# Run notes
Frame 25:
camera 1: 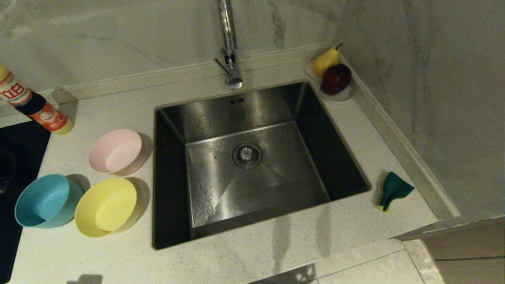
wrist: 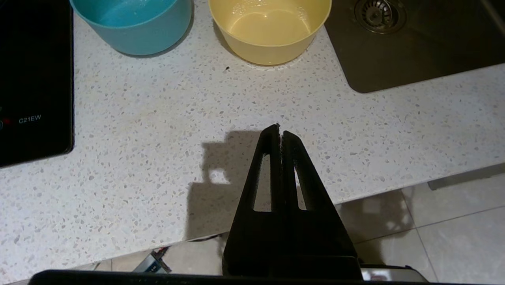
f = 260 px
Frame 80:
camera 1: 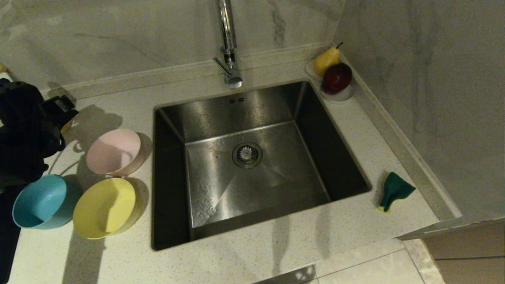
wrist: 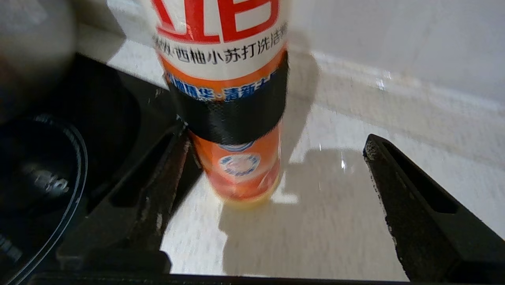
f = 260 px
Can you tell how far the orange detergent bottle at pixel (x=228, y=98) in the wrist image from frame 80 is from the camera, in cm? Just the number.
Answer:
9.3
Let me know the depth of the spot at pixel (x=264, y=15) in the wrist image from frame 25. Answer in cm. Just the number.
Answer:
37.2
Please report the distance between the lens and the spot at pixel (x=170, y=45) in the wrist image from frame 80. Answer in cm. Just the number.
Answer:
8.0
